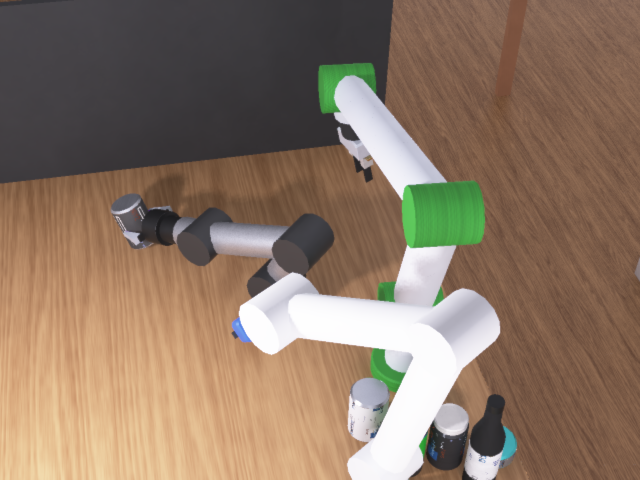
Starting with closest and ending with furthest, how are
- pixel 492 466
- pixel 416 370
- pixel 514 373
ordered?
pixel 416 370 < pixel 492 466 < pixel 514 373

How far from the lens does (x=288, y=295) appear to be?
144.8cm

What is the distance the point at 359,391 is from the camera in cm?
178.8

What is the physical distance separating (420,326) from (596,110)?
3.265 meters

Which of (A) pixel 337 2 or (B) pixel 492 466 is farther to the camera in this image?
(A) pixel 337 2

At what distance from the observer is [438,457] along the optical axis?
176.7 centimetres

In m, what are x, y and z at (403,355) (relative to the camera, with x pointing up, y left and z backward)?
(-0.226, -0.164, -1.888)

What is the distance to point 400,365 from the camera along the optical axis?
1909mm

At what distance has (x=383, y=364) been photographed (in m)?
1.936

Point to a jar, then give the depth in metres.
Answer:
(447, 437), 1.722 metres

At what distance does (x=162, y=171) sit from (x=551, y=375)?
1493mm

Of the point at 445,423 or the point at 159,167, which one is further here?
the point at 159,167

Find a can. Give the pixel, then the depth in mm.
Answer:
(367, 408), 1764 mm

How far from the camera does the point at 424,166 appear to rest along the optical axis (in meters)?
1.615

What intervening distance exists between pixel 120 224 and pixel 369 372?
65.0 centimetres

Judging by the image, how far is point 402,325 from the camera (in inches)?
52.93

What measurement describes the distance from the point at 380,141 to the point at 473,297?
1.631 feet

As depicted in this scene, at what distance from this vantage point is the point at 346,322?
54.64 inches

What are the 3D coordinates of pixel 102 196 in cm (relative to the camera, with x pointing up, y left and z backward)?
(10.7, 53.3, -236.1)
